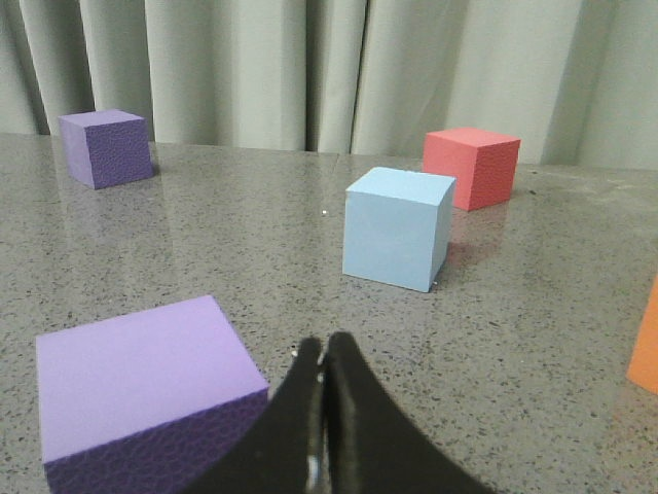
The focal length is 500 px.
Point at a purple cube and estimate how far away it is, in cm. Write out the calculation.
Pixel: (106, 143)
Endpoints: (66, 154), (147, 142)
Size in pixels = √((147 - 66)² + (154 - 142)²) = 82 px
Physical size ≈ 7.7 cm
Depth = focal length × physical size / size in pixels = 500 × 7.7 / 82 = 47.0 cm
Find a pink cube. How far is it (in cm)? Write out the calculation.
Pixel: (478, 156)
Endpoints: (423, 159), (513, 177)
Size in pixels = √((513 - 423)² + (177 - 159)²) = 92 px
Physical size ≈ 8.4 cm
Depth = focal length × physical size / size in pixels = 500 × 8.4 / 92 = 45.7 cm
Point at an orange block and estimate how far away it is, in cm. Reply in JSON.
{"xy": [643, 367], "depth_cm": 24.6}
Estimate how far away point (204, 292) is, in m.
0.317
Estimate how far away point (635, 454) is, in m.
0.209
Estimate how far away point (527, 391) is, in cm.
24.3
